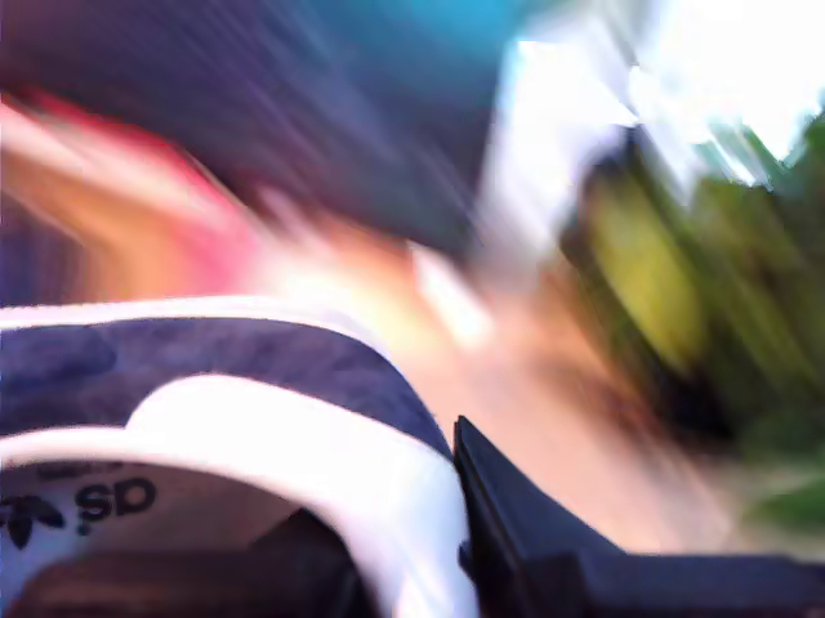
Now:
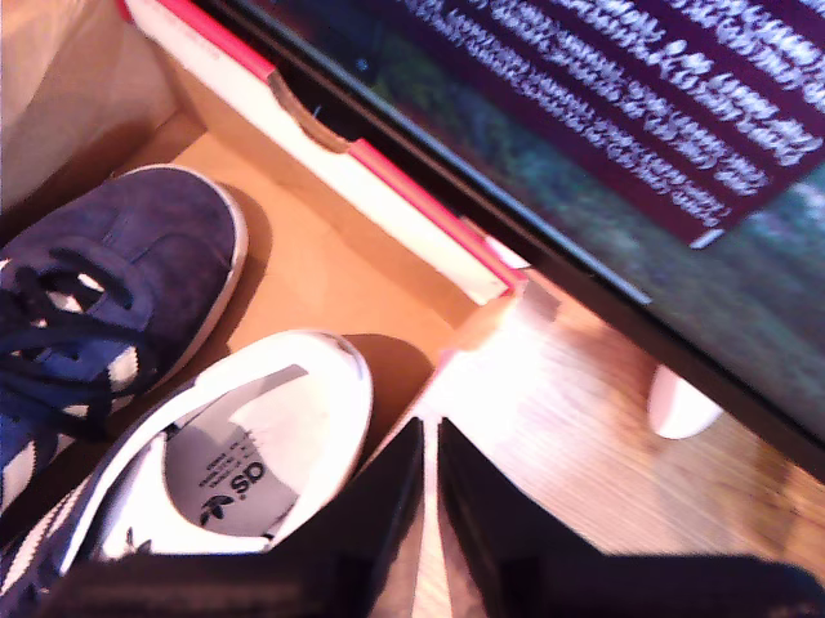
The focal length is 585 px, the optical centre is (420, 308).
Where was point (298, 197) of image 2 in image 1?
[146, 223]
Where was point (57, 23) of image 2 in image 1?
out of view
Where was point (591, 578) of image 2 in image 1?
on the gripper
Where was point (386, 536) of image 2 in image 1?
on the gripper
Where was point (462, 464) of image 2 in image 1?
on the gripper
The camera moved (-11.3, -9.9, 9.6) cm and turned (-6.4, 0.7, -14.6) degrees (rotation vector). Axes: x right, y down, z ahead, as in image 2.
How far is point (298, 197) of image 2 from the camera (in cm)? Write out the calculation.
Match in image 1: (146, 223)
Lens distortion: small
With the camera's turn undone = (146, 223) rotated by (6.4, -0.7, 14.6) degrees = (169, 84)
Parallax in x = 169 − 298 = -129 px
Pixels from centre = 169 − 420 = -251 px
Depth = (focal length × move right − pixels from centre × move ahead) ÷ parallax = (585 × (-11.3) − (-251) × 9.6) ÷ (-129) = (-6610.5 − (-2409.6)) ÷ (-129) = -4200.9 ÷ (-129) = 32.6 cm
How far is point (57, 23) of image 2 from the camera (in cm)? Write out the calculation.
Match in image 1: out of view, so can't triangulate
Estimated depth ≈ 24.4 cm
